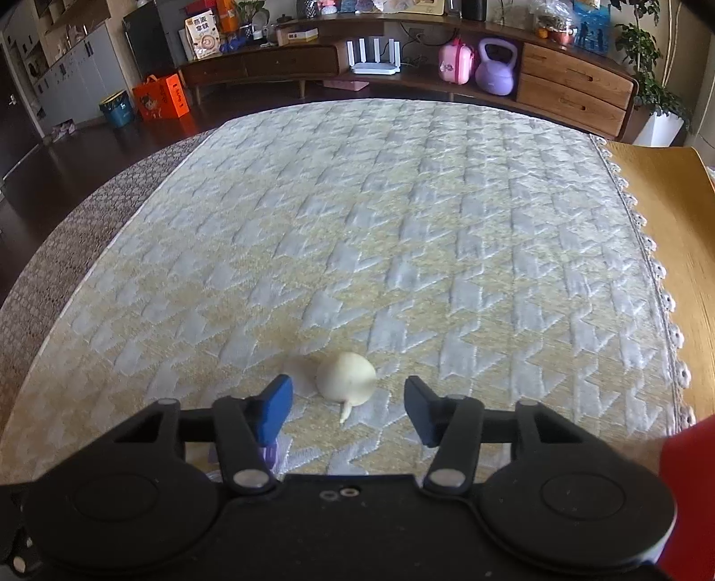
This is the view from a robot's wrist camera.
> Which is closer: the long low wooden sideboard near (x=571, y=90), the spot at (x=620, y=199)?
the spot at (x=620, y=199)
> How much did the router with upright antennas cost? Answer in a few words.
Can't tell from the photo
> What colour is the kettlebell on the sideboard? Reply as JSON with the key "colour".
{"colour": "purple"}
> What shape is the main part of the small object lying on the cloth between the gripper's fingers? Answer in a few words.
Round, like a ball
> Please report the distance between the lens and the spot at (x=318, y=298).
8.5 in
